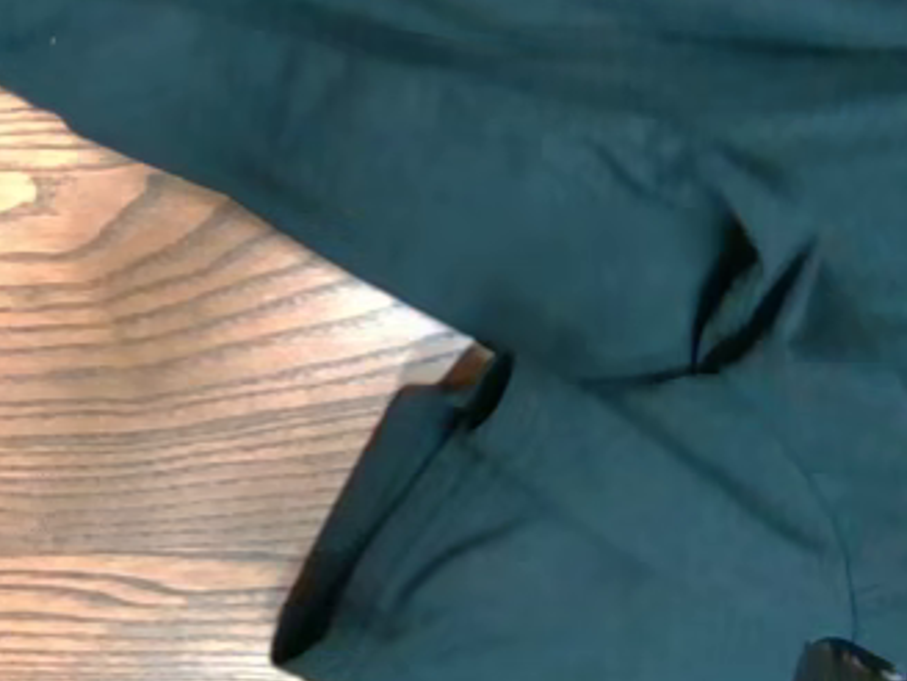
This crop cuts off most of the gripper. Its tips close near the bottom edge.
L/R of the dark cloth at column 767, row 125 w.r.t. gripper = right
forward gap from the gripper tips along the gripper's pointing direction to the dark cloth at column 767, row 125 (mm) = 201
